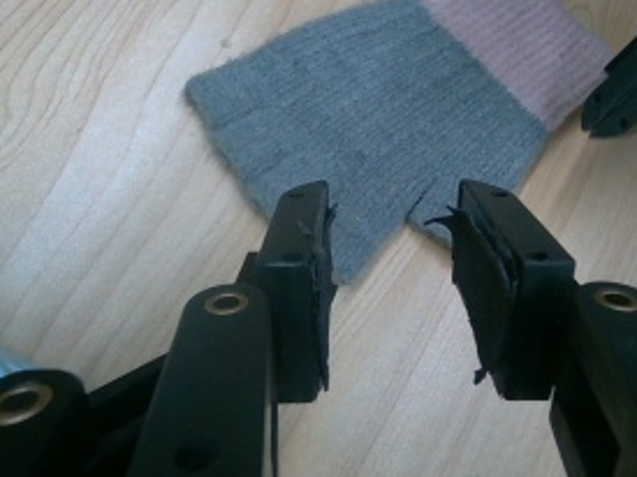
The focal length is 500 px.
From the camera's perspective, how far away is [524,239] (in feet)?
0.27

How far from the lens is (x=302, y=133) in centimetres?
18.6

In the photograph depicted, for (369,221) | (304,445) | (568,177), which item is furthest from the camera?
(568,177)

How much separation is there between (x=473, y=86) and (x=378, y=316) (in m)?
0.11

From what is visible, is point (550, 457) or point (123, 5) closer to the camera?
point (550, 457)

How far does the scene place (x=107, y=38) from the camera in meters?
0.19

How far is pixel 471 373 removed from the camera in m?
0.17

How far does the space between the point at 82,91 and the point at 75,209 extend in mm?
44

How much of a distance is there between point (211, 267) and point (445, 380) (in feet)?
0.29

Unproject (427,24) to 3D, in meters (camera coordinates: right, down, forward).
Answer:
(0.048, -0.094, 0.216)

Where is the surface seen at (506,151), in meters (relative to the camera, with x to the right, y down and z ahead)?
(0.077, -0.036, 0.200)

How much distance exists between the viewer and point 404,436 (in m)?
0.16

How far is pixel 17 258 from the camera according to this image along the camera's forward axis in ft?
0.53

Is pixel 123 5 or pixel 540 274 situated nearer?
pixel 540 274

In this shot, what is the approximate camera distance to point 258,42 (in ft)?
0.65

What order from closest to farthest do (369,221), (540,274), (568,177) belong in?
1. (540,274)
2. (369,221)
3. (568,177)

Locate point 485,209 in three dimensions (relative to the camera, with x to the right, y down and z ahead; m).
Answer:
(0.032, -0.006, 0.094)

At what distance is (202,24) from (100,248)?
0.10 metres

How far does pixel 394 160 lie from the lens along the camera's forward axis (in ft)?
0.63

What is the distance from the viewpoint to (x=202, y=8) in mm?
199

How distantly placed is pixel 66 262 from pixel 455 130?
14.8cm

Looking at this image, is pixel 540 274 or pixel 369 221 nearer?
pixel 540 274

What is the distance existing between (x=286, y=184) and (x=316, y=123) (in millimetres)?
28
